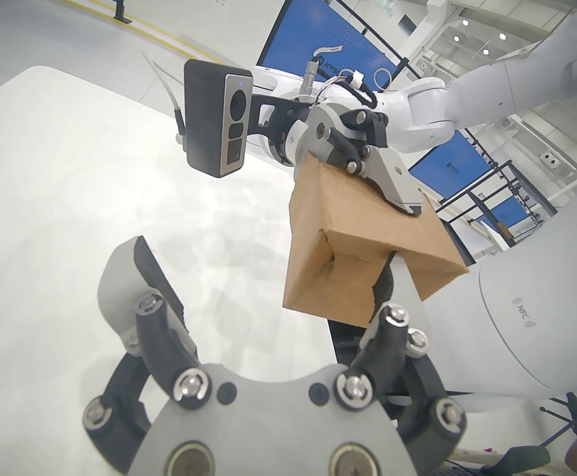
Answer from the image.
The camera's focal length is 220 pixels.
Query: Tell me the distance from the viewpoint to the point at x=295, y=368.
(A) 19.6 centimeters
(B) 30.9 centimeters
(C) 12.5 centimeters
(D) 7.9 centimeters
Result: (B) 30.9 centimeters
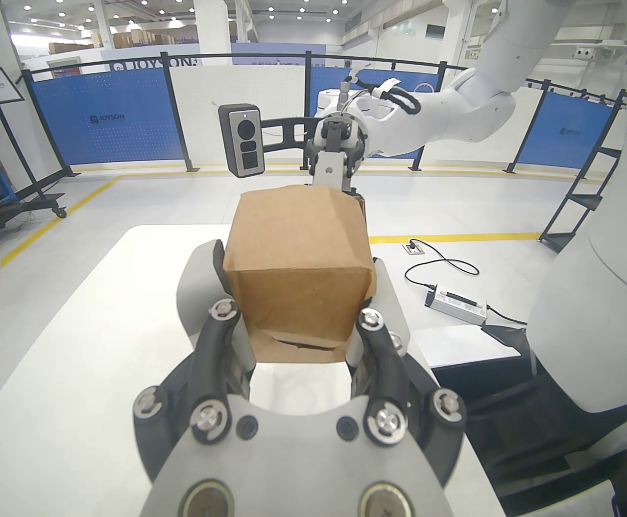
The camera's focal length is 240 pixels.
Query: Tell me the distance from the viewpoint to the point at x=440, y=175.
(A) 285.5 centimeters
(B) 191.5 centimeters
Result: (A) 285.5 centimeters
